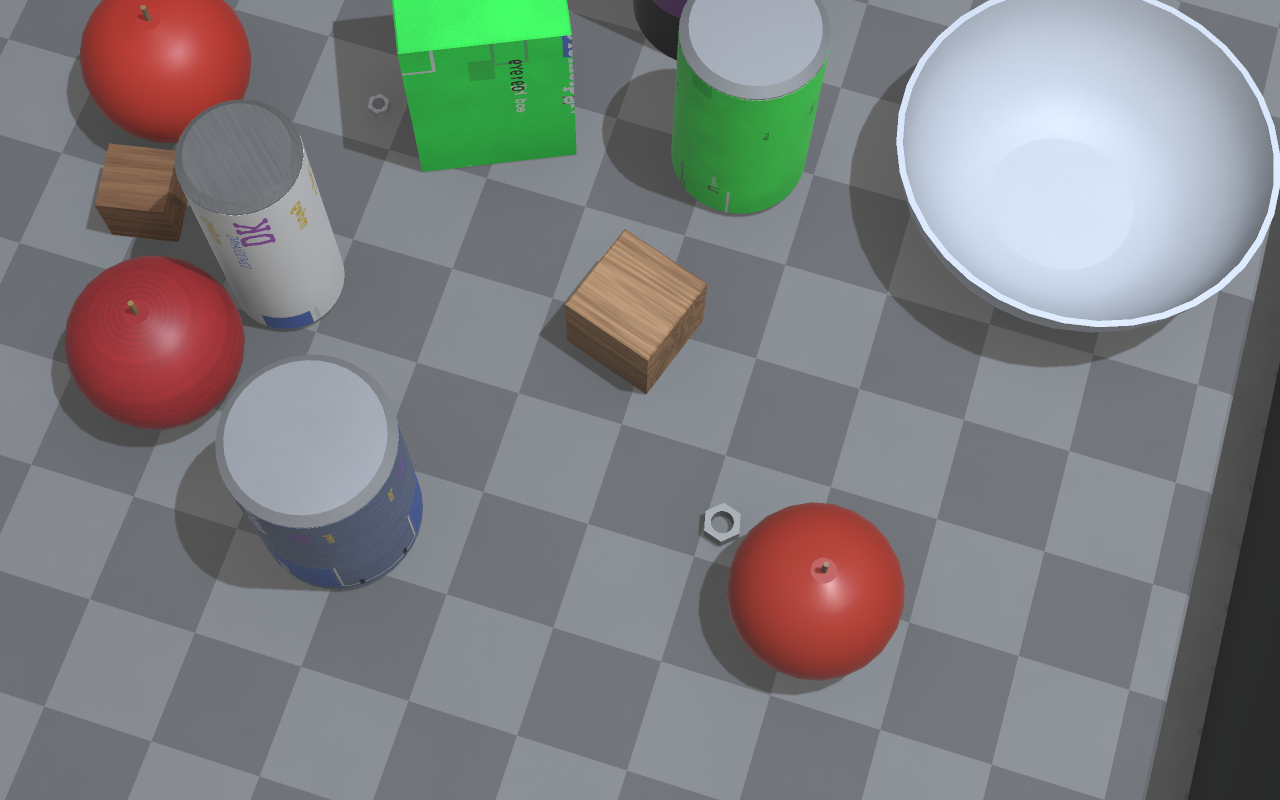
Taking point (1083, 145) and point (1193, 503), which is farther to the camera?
point (1083, 145)

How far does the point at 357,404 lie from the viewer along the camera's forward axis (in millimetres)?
754

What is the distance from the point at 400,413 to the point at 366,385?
0.11m

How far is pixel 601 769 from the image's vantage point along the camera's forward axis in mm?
815

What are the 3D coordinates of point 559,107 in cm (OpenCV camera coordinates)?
(-3.8, -13.7, 86.8)

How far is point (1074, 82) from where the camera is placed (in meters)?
0.92

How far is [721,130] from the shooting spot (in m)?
0.83

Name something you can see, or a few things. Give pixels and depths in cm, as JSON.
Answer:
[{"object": "can", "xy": [746, 98], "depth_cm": 79.4}, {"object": "nut", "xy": [726, 513], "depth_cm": 84.8}]

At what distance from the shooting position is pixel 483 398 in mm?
872

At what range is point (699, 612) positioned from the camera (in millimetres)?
839

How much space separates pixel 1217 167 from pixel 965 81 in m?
0.13

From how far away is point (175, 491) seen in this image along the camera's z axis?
855mm

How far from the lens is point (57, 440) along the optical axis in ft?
2.83

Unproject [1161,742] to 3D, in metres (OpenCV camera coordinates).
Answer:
(0.424, 0.279, 1.512)

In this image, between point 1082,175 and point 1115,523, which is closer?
point 1115,523

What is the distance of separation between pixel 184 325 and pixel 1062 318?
1.266ft

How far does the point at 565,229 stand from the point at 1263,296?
0.95 m
